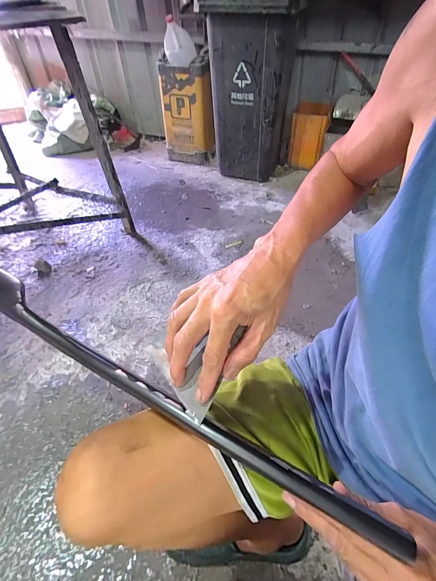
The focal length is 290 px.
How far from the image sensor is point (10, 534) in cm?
65.9

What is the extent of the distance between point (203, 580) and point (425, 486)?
490 mm

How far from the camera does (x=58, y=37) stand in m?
0.82

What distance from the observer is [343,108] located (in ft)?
5.17

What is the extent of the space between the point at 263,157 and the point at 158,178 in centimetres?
66.2

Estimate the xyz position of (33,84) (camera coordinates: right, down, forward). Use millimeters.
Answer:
(-1401, -1581, 2128)

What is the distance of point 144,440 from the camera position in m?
0.35

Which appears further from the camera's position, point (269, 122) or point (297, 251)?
point (269, 122)

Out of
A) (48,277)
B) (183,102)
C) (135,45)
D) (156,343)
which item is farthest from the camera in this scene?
(135,45)

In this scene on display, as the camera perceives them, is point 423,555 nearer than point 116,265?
Yes

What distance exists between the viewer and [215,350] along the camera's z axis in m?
0.27

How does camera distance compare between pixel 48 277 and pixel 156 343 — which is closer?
pixel 156 343

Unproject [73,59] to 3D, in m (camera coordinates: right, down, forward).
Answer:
(-0.486, -0.779, 0.921)

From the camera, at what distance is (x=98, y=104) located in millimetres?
2105

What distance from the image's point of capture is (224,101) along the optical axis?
1.46 m

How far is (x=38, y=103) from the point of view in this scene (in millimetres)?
2013

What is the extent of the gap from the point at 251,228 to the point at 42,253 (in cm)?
91.5

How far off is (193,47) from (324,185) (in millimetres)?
1809

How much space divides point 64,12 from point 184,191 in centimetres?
90.8

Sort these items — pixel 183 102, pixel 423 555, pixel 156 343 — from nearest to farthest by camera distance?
pixel 423 555 → pixel 156 343 → pixel 183 102

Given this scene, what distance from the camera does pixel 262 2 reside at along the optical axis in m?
1.15

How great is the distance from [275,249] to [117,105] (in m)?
2.52

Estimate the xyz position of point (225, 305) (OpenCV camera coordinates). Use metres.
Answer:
(0.008, 0.011, 0.259)
